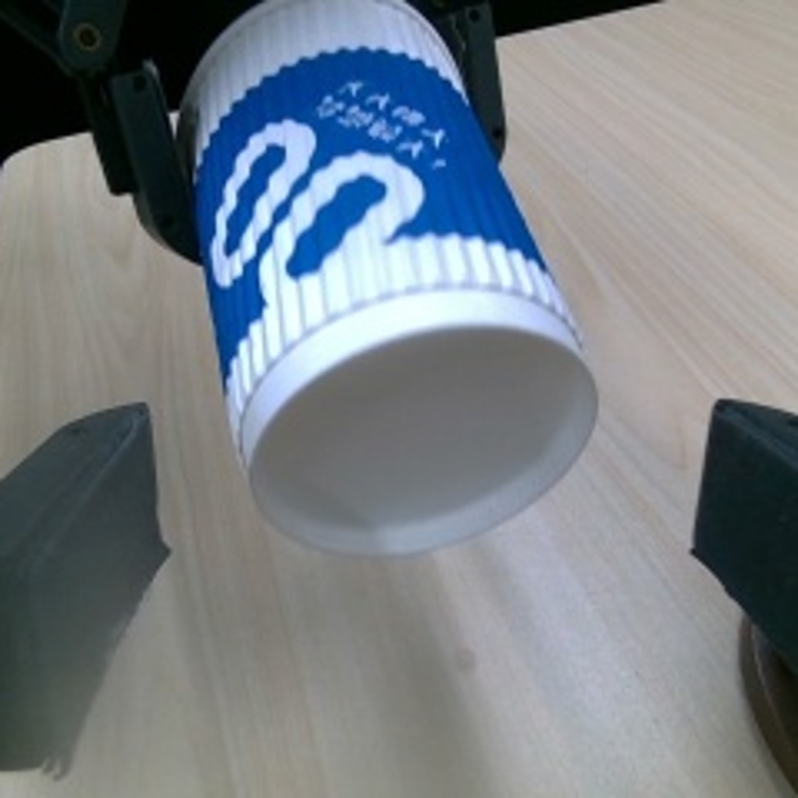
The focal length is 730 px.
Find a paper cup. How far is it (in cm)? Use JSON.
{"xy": [410, 390], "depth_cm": 10.1}
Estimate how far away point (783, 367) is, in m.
0.250
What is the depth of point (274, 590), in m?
0.209
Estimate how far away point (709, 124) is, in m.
0.376
